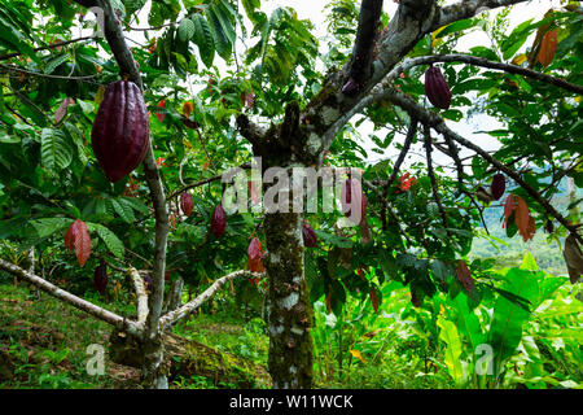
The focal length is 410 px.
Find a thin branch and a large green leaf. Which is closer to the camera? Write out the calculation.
Thin branch: pixel (433, 177), depth ≈ 185.4 cm
Large green leaf: pixel (511, 315), depth ≈ 303.4 cm
Depths: 185.4 < 303.4
Closer: thin branch
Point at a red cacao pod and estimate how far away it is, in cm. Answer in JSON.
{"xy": [121, 130], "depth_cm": 82.5}
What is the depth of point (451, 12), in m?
1.250
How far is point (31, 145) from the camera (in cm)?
128.2
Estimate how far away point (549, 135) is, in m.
1.490
